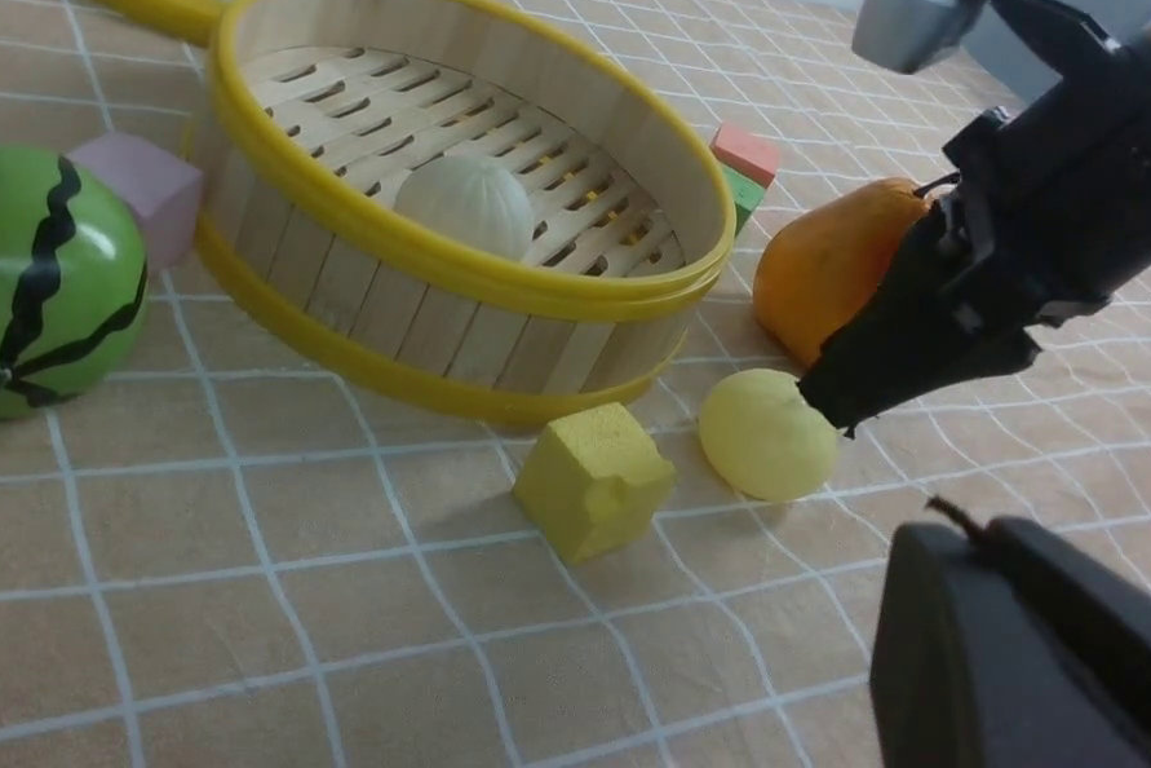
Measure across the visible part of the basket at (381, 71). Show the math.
True size ≈ 19.0 cm
Opposite edges: (210, 97), (692, 310)
Size in pixels = √((692 - 210)² + (310 - 97)²) = 527 px
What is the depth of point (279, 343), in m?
0.41
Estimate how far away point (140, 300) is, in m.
0.33
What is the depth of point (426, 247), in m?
0.38
